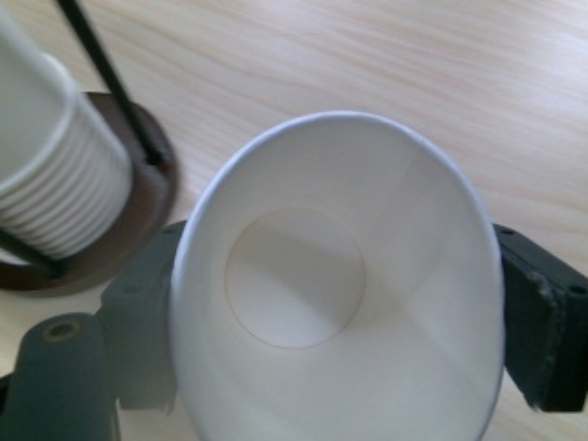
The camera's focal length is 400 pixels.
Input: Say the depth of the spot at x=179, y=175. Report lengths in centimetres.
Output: 19.7 centimetres.
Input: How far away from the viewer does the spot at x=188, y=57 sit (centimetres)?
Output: 23.2 centimetres.
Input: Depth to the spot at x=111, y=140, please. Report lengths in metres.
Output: 0.168 metres.
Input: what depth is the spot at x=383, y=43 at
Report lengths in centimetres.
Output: 22.9 centimetres.
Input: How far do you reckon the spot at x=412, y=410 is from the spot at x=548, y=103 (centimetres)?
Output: 19.2 centimetres.
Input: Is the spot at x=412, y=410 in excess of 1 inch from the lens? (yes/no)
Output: Yes.
